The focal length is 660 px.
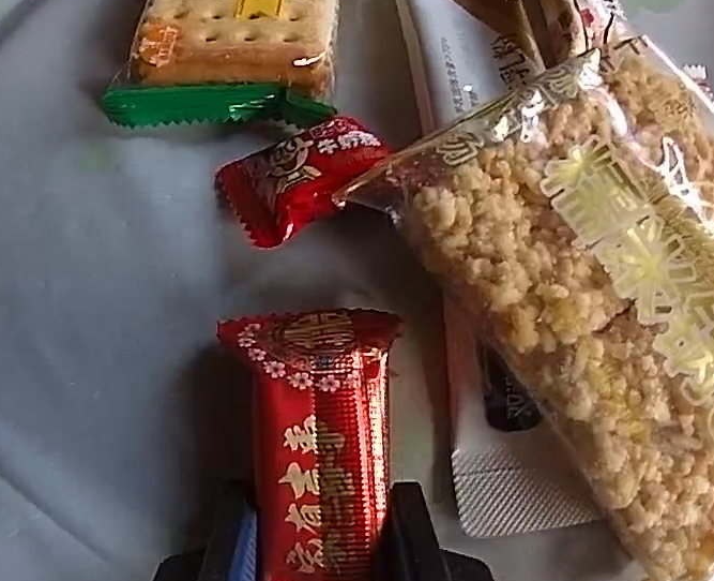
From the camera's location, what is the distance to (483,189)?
4.76 inches

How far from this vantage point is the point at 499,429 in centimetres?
13.1

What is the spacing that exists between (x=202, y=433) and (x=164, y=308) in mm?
29

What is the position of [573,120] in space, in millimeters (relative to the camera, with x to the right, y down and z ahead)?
(44, -34, 125)

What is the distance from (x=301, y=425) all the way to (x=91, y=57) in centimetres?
12.3

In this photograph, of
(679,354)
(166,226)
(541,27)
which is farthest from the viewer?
(541,27)

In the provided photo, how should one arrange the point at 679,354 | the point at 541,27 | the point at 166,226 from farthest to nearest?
the point at 541,27 > the point at 166,226 > the point at 679,354

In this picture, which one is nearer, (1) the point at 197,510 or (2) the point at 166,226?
(1) the point at 197,510

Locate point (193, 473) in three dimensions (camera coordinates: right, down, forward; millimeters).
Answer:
(-33, 37, 126)

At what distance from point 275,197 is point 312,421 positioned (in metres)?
0.052

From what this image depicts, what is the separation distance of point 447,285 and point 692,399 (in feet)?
0.171

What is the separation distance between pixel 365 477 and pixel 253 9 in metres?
0.115

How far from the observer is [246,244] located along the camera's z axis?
0.481ft

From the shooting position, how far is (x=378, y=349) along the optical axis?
12.0cm

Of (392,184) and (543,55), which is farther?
(543,55)

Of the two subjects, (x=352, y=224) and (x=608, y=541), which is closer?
(x=608, y=541)

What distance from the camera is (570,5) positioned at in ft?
0.556

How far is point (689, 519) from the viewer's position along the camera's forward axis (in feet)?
0.350

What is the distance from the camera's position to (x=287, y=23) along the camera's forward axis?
0.152 metres

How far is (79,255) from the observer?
0.470 feet

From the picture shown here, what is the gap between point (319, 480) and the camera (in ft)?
0.357

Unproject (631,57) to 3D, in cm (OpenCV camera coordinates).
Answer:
(6.0, -5.1, 12.8)

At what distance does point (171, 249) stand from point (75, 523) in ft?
0.211
